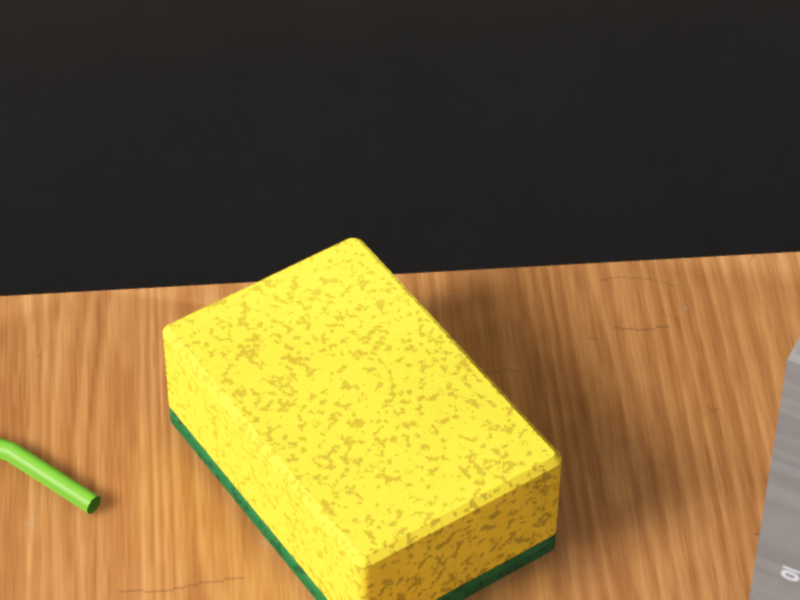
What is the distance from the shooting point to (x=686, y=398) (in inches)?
32.86

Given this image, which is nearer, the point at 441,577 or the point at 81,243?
the point at 441,577

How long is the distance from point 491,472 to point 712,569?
0.245 feet

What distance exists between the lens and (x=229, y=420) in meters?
0.78

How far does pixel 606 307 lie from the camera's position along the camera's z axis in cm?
85.9

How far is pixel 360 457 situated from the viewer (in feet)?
2.51

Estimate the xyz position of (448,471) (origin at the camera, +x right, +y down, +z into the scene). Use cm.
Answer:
(1.3, 4.6, 76.3)

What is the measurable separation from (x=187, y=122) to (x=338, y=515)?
0.22m

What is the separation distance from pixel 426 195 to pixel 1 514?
0.23m

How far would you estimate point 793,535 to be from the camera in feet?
1.59

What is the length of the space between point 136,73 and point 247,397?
0.17 metres

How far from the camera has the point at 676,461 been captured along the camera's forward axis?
81.8 cm

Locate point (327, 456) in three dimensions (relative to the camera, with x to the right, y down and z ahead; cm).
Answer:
(-2.0, 4.2, 76.6)

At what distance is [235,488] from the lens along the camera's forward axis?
803 millimetres

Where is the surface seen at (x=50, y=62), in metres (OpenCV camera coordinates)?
(-0.112, -0.076, 0.911)

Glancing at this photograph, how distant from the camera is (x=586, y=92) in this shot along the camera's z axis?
94.0 cm

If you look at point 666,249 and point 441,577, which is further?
point 666,249

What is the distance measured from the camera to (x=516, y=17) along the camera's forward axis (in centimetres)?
91.3

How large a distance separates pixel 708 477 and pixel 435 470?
9.4cm

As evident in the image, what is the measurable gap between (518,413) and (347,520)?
0.06m
